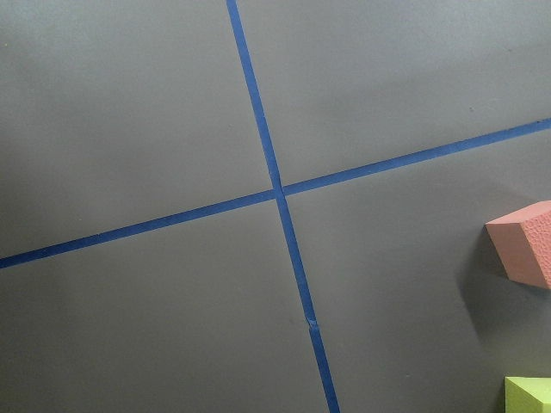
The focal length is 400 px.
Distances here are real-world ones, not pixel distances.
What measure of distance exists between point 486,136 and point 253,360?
0.321 metres

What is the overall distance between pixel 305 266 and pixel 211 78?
0.705ft

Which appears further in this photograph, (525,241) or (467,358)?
(467,358)

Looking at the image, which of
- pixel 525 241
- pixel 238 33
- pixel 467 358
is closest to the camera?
pixel 525 241

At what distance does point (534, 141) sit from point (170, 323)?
40.4 cm

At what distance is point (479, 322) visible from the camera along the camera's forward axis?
38.8cm

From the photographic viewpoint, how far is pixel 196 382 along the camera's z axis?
39.8 cm

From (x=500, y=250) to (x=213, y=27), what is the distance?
36.3cm

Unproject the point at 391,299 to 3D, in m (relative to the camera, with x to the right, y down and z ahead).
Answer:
(0.113, 0.089, 0.393)

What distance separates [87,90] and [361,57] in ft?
0.938

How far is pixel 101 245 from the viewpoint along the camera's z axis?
1.347 ft

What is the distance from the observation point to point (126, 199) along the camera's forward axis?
412 mm

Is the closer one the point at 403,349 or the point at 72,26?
the point at 403,349

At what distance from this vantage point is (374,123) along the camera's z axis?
1.322ft

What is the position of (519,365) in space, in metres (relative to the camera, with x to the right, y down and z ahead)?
(0.235, 0.151, 0.384)

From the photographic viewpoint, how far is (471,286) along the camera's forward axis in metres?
0.390

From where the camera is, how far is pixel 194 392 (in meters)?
0.398

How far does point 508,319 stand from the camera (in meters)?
0.386

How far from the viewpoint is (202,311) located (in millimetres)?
402

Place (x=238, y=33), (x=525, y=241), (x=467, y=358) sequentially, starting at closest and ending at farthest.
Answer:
(x=525, y=241)
(x=467, y=358)
(x=238, y=33)

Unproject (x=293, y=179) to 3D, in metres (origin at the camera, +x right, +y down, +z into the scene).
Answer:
(0.017, -0.030, 0.404)

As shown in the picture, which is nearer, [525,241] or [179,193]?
[525,241]

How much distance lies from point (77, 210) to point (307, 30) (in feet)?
0.989
